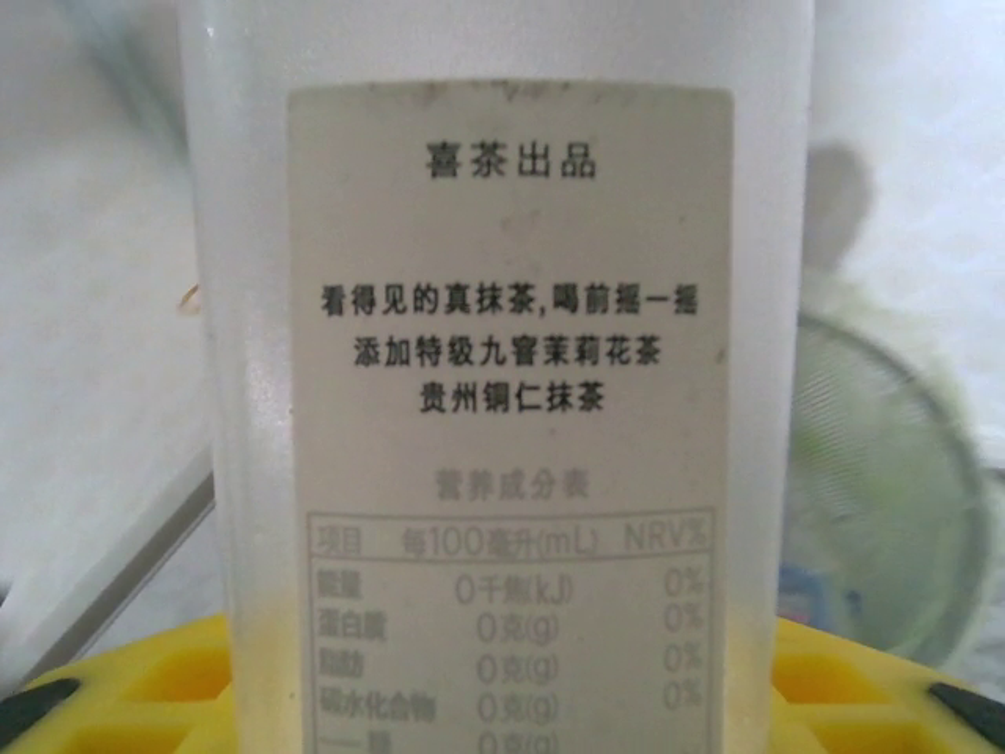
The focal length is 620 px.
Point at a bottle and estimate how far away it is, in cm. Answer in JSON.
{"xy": [500, 226], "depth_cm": 5.3}
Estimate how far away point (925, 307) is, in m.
0.468
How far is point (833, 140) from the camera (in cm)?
41.3
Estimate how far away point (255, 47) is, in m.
0.054
